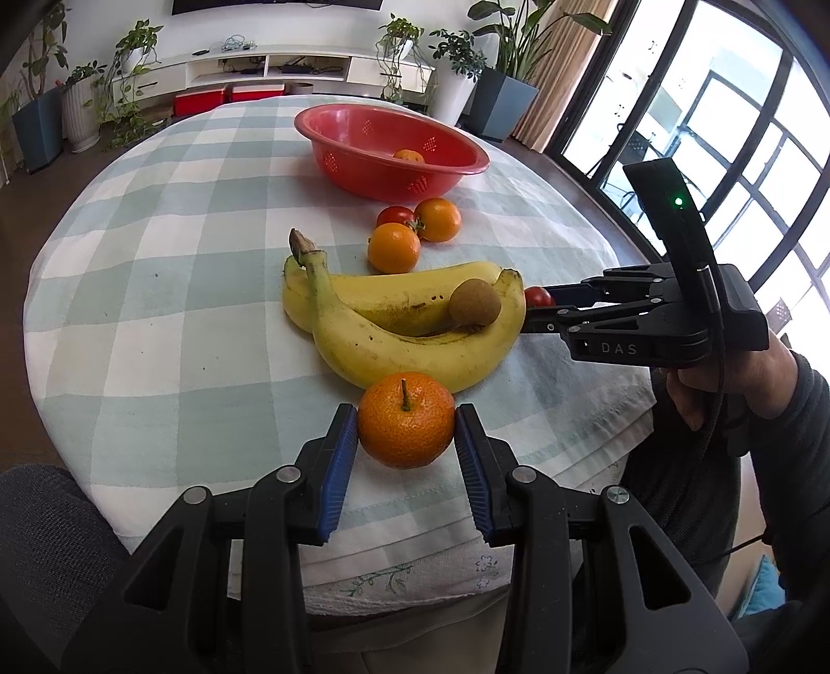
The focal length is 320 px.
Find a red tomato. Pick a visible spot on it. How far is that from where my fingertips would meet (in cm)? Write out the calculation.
Where the fingertips would meet: at (404, 415), depth ~ 13.1 cm
Red tomato: at (396, 214), depth ~ 23.8 cm
Forward = object depth - fingertip depth = 23.8 - 13.1 = 10.7 cm
Right of the fingertips ~ -0.7 cm
Down from the fingertips ~ -12.6 cm
Distance = sqrt(forward**2 + right**2 + down**2) = sqrt(10.7**2 + (-0.7)**2 + (-12.6)**2) = 16.5 cm
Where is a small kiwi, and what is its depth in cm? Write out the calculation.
Position in the image: (473, 303)
Opposite edges: (449, 302), (500, 302)
Apparent size = 500 - 449 = 51 px
Real size ~ 2.9 cm
Depth = focal length * real size / apparent size = 320 * 2.9 / 51 = 18.2 cm
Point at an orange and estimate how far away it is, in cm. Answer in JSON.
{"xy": [404, 412], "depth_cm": 11.3}
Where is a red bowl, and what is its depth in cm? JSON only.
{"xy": [347, 134], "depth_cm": 32.2}
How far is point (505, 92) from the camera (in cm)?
166.4
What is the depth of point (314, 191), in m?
0.272
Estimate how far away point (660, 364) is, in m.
0.128
